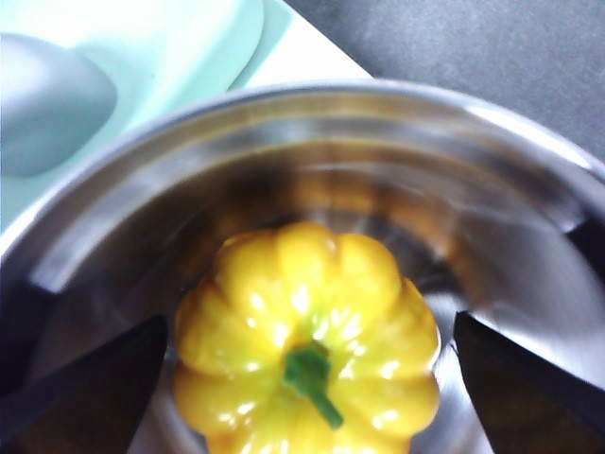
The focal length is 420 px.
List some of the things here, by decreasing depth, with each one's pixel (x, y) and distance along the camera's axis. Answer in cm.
1. light green tray: [161, 57], 12.6 cm
2. metal bowl: [475, 200], 11.1 cm
3. silver spoon: [54, 99], 10.4 cm

